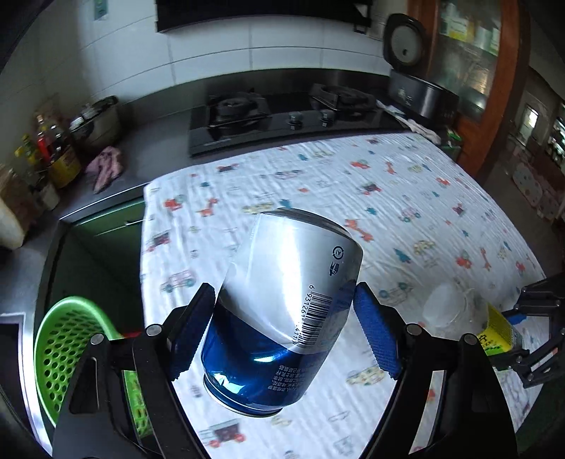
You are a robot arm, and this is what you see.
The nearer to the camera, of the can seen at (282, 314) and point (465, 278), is the can seen at (282, 314).
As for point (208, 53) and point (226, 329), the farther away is point (208, 53).
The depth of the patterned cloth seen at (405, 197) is 14.5in.
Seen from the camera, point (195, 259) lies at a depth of 11.2in.
